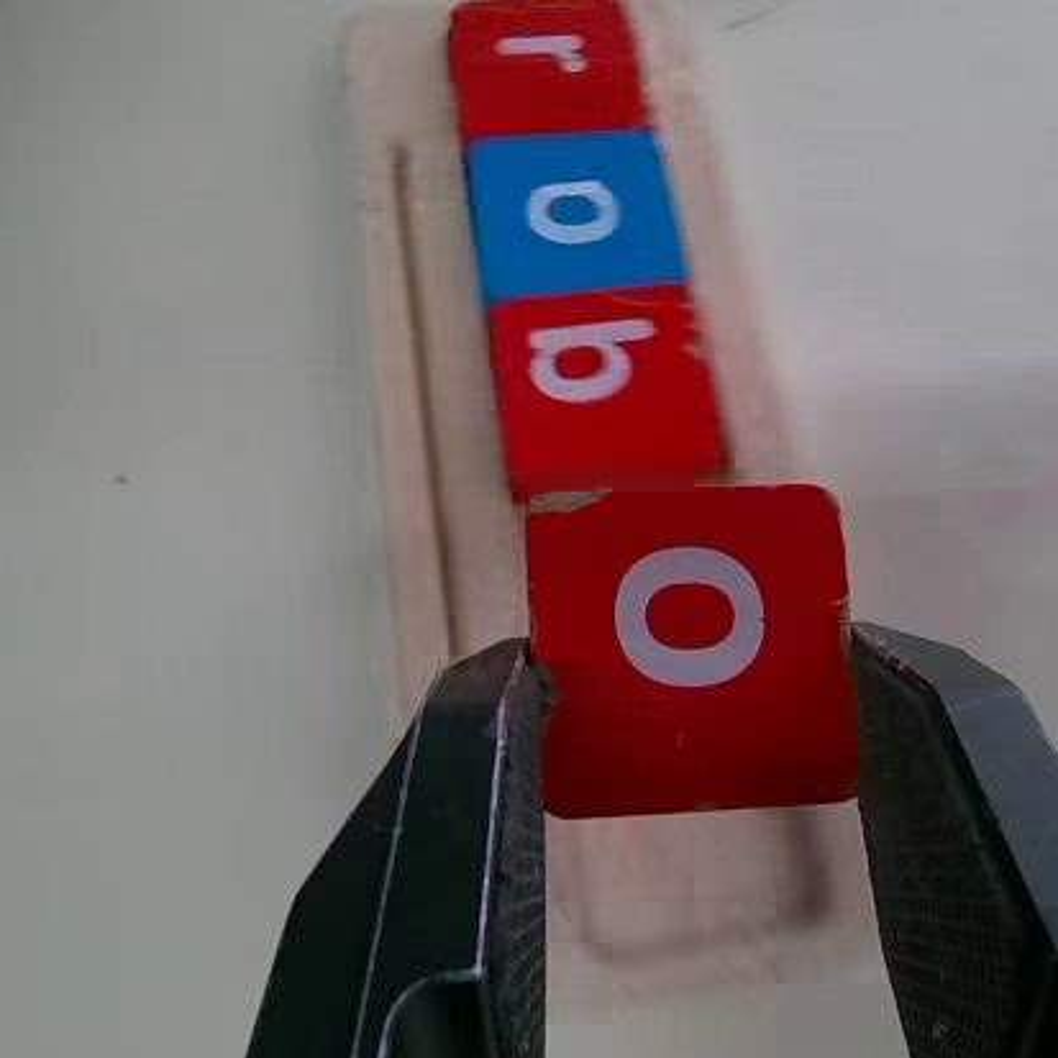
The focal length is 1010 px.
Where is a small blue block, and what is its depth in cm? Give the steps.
Location: (546, 193)
Edges: (475, 222), (669, 201)
Apparent size = sqrt((669 - 475)**2 + (222 - 201)**2) = 195 px
Actual size ~ 3.1 cm
Distance from the camera = focal length * actual size / apparent size = 1010 * 3.1 / 195 = 16.1 cm
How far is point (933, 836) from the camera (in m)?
0.073
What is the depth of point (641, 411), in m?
0.145
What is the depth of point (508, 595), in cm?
13.9
